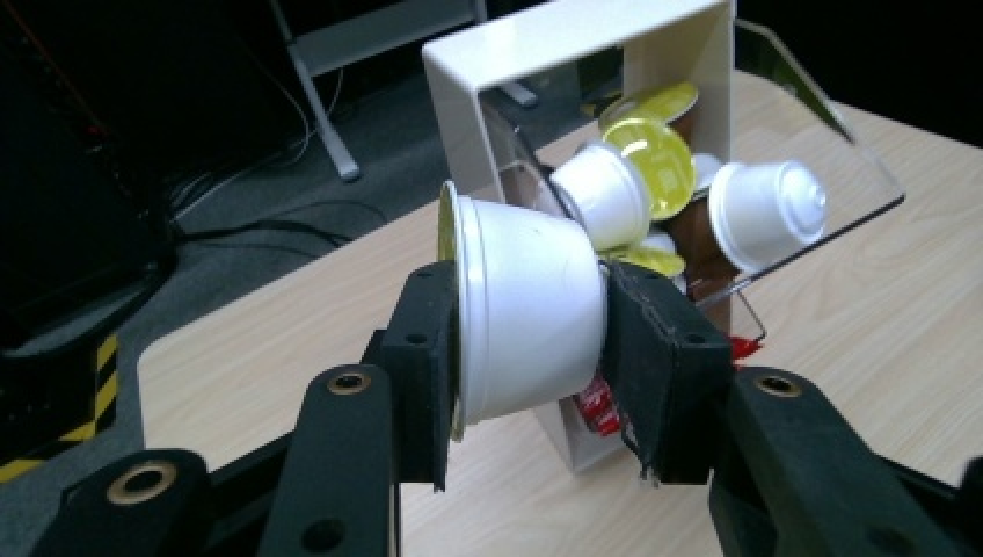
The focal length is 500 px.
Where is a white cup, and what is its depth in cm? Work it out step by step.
Location: (766, 203)
Edge pixels: (764, 166), (769, 266)
Size in pixels = √((769 - 764)² + (266 - 166)²) = 100 px
True size ≈ 4.4 cm
Depth = focal length × true size / size in pixels = 500 × 4.4 / 100 = 22.0 cm
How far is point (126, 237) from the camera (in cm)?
145.1
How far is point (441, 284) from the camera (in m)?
0.094
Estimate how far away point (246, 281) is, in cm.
146.8
